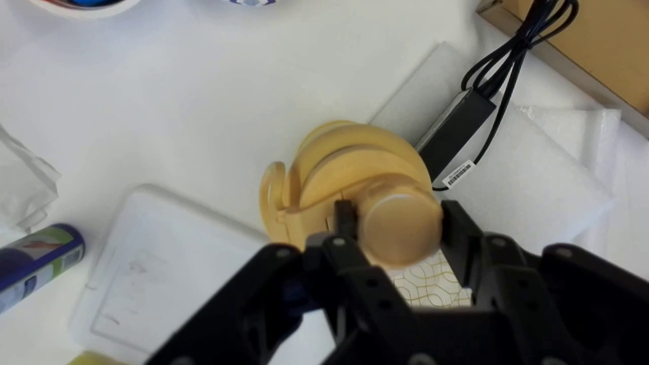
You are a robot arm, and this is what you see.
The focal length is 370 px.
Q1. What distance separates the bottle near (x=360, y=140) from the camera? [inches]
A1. 7.7 inches

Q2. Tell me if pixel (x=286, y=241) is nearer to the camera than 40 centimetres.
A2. Yes

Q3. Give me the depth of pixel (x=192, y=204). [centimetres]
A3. 39.7 centimetres

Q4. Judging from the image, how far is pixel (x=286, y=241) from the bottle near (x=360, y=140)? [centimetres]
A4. 6.6 centimetres

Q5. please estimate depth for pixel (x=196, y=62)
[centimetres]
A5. 37.0 centimetres

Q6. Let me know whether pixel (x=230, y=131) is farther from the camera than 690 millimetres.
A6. No

